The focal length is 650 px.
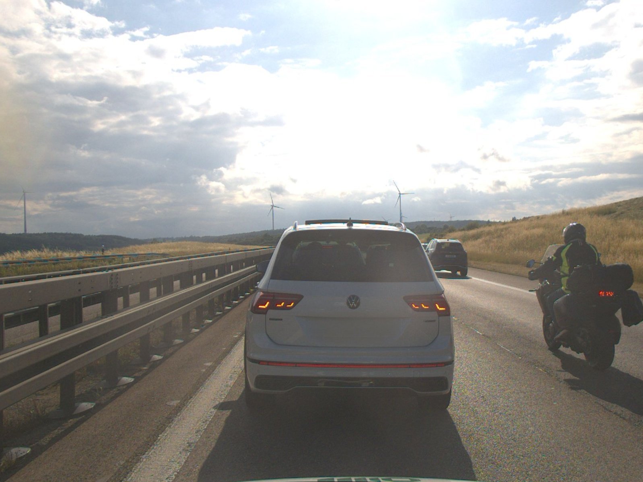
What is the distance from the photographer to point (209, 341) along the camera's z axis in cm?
1002

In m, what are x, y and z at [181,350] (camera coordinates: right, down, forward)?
(-2.01, 1.50, 9.38)

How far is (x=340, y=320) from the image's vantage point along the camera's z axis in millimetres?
5093

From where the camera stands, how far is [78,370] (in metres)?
5.26

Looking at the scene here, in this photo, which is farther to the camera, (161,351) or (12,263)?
(12,263)

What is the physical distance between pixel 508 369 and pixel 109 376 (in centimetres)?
486

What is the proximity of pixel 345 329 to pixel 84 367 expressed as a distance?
2176 mm

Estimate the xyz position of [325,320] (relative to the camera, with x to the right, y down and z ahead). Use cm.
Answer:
(3, 59, 508)

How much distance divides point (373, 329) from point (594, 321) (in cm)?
336

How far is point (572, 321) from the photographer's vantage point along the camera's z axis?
7839 mm

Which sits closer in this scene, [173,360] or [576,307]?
[576,307]

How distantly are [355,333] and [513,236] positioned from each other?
6106 cm

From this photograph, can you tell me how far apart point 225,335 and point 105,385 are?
318 cm

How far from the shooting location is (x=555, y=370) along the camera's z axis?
7.63m

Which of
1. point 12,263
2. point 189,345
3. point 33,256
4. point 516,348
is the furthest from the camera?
point 33,256

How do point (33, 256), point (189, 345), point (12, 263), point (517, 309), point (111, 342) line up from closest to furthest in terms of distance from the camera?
point (111, 342) → point (189, 345) → point (517, 309) → point (12, 263) → point (33, 256)

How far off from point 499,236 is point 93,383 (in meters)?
68.5

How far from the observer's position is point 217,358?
27.6 feet

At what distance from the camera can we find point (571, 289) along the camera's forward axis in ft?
25.9

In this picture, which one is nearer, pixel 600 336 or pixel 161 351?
pixel 600 336

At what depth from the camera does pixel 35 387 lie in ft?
14.6

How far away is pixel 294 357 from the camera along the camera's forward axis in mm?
5316

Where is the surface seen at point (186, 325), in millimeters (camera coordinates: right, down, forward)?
(-2399, 1442, 11598)
